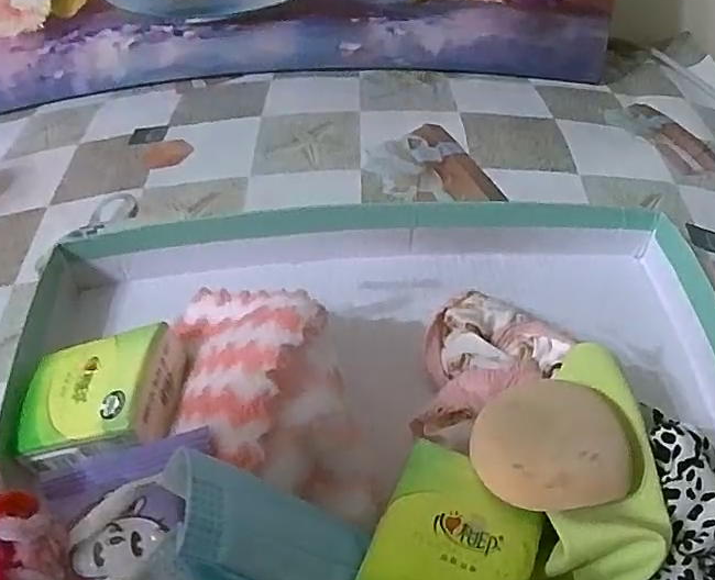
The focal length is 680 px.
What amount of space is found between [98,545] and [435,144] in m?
0.301

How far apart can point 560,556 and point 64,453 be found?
0.176 meters

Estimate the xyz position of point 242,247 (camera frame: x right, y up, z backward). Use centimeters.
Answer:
(-5.4, 2.2, -31.8)

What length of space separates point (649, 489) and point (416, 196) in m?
0.219

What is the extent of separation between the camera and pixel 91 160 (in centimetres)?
41.5

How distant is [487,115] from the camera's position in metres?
0.433

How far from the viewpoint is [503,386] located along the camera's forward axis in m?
0.231

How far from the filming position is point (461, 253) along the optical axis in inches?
12.93

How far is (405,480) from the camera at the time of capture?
19.6 cm

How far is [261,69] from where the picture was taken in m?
0.492

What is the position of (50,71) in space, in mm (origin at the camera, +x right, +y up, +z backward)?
(-239, 189, -480)

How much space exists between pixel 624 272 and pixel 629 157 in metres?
0.120

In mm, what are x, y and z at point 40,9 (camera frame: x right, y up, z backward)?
(-241, 235, -453)

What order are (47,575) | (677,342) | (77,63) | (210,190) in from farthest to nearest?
1. (77,63)
2. (210,190)
3. (677,342)
4. (47,575)

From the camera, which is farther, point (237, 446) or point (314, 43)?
point (314, 43)

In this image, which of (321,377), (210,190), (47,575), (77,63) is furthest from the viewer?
(77,63)

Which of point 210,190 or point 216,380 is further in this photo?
point 210,190

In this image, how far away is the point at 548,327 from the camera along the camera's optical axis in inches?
9.81

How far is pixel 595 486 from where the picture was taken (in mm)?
183

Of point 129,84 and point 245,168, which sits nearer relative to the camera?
point 245,168

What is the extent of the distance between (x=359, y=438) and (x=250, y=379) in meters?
0.041

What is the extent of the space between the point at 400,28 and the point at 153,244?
10.56 inches

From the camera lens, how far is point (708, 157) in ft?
1.377
